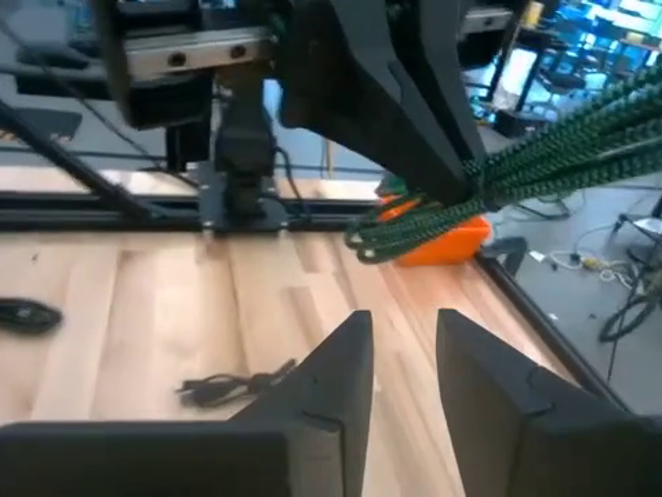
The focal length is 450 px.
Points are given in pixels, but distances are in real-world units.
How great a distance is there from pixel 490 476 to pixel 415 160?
0.103 meters

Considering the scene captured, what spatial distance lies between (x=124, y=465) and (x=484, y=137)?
4680mm

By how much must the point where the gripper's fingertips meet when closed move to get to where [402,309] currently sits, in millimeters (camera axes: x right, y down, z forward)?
(76, 62, 482)

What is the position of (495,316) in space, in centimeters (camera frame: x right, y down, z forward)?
(23.0, 9.5, 60.8)

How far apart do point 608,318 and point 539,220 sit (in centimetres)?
98.9

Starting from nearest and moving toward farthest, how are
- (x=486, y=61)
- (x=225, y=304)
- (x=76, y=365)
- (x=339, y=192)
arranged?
(x=486, y=61), (x=76, y=365), (x=225, y=304), (x=339, y=192)

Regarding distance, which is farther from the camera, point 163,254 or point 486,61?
point 163,254

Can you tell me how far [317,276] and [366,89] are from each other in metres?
0.481

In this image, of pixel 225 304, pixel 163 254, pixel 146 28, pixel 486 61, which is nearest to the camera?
pixel 146 28

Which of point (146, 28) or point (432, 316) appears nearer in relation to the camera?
point (146, 28)

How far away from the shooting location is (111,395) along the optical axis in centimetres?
42.3

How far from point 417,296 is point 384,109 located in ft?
1.617

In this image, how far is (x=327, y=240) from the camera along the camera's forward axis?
699 mm

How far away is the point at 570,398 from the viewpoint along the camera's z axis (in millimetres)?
62

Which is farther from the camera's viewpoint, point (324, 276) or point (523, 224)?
point (523, 224)

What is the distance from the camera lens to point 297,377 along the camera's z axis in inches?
2.75

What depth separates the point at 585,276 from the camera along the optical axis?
7.948 feet

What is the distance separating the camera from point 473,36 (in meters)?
0.221

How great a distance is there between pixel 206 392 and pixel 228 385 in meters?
0.021

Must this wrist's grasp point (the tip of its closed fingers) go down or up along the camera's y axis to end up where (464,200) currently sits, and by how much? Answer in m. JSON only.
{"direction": "up", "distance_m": 0.035}

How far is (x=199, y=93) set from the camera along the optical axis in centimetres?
17.2

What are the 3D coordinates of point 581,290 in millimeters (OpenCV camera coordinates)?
(1352, 227, 2309)

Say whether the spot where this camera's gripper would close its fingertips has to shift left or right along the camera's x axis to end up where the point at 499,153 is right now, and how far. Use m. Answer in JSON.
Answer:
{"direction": "right", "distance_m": 0.033}

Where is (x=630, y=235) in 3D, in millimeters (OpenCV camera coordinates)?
(2038, -90, 2875)

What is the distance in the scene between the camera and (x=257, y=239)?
0.671 m

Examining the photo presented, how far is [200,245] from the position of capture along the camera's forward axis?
63.6 cm

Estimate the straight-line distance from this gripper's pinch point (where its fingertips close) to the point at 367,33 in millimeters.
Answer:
97
